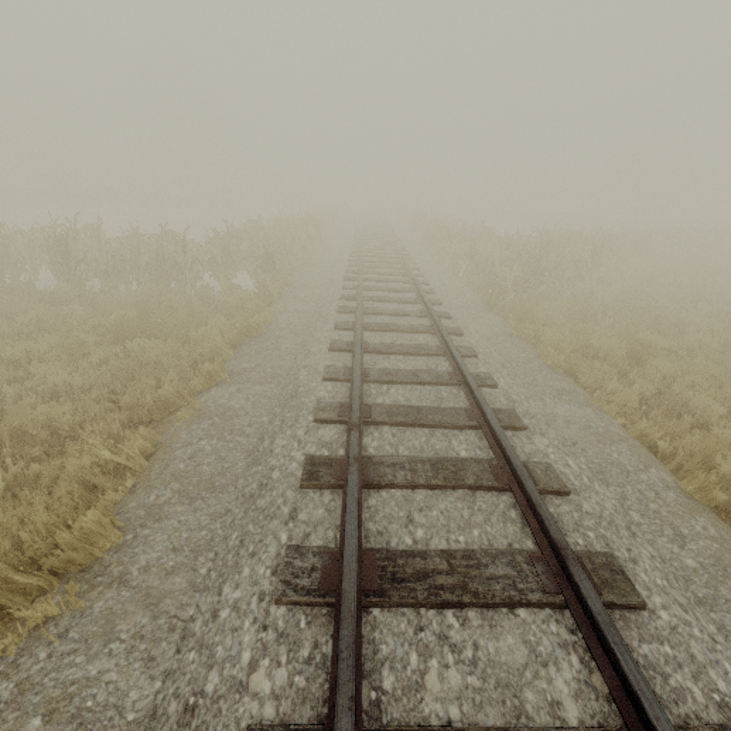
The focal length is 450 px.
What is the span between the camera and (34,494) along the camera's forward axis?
14.0 feet

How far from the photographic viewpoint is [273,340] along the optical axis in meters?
8.43

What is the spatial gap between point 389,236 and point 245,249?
10966 mm

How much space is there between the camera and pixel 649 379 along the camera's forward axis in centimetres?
785

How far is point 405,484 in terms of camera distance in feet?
13.5

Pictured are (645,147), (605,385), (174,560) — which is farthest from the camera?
(645,147)

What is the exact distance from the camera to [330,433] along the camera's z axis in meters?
5.02

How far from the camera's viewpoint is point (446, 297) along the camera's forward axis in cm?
1192

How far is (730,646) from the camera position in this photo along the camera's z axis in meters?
2.89

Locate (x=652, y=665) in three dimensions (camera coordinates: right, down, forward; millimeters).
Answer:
(1720, 1794, 2618)

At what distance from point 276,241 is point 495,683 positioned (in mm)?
16058

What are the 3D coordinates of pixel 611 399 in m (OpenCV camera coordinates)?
(4.01, 0.55, 7.21)

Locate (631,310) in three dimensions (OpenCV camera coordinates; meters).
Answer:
(7.59, -1.57, 12.67)

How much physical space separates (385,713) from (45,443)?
521cm

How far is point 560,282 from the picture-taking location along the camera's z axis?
15.1m

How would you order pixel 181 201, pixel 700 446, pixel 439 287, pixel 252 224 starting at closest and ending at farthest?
1. pixel 700 446
2. pixel 439 287
3. pixel 252 224
4. pixel 181 201

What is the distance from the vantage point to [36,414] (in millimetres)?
5579

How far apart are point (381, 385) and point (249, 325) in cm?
363

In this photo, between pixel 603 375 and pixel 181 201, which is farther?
pixel 181 201

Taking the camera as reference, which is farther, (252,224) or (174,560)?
(252,224)

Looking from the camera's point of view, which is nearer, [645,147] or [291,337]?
[291,337]
